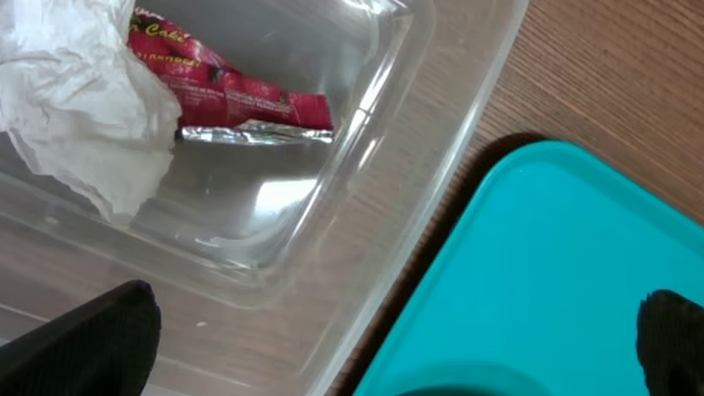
In the wrist camera image, does the red sauce packet at (x=239, y=112) need to be moved right or left to be at the teal tray at (x=511, y=337)?
(A) right
(B) left
(A) right

Considering only the image's vertical axis, to reach the teal tray at (x=511, y=337), which way does the red sauce packet at (x=239, y=112) need to move?
(A) down
(B) up
(A) down

